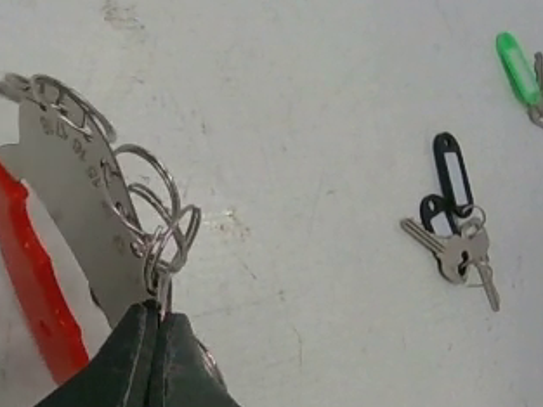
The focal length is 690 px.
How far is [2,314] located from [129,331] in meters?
0.118

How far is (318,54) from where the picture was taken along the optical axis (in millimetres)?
343

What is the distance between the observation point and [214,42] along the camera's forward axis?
0.303 metres

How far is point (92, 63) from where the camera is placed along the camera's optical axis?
26.2cm

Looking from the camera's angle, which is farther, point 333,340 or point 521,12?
point 521,12

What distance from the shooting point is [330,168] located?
334 mm

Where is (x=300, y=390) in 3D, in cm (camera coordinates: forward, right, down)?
(29.8, 1.3, 8.2)

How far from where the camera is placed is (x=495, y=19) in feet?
1.478

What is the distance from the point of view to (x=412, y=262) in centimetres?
35.9

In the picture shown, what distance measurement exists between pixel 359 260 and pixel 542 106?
200mm

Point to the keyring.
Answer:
(85, 196)

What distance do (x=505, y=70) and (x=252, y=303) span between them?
0.252 metres

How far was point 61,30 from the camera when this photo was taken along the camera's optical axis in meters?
0.256

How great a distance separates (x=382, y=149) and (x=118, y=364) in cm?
27.3

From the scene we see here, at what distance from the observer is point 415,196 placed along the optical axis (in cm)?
37.0

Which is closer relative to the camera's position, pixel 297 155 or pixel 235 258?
pixel 235 258

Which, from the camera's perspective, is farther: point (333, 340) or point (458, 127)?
point (458, 127)

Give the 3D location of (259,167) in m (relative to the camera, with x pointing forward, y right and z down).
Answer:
(0.306, -0.006, -0.016)
